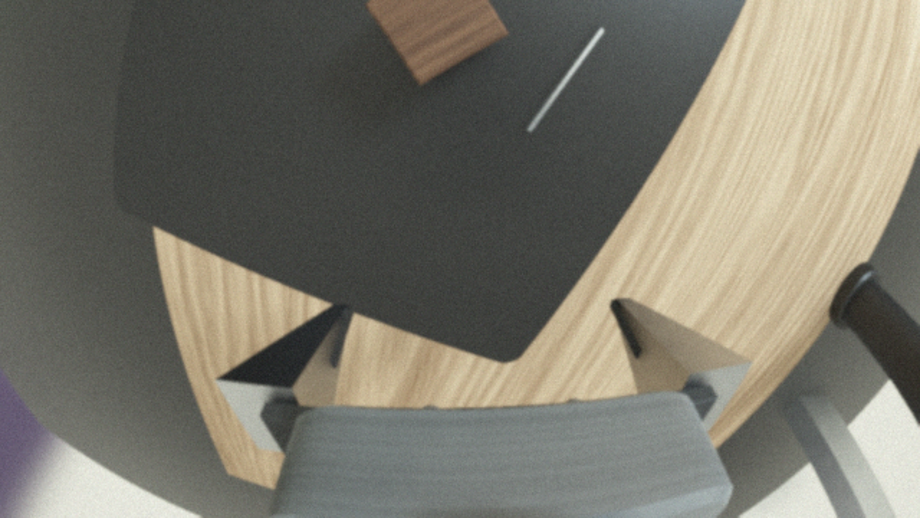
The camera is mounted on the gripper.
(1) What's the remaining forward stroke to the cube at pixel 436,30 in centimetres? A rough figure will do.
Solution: 6 centimetres
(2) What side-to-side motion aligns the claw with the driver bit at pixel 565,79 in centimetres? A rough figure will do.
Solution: 5 centimetres right
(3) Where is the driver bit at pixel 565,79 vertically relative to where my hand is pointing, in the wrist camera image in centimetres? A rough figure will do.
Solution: 8 centimetres up
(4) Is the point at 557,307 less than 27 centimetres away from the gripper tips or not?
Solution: yes
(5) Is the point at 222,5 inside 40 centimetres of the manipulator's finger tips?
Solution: yes
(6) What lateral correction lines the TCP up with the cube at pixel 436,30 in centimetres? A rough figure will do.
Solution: 2 centimetres left
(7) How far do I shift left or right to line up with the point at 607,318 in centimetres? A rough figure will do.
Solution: 11 centimetres right
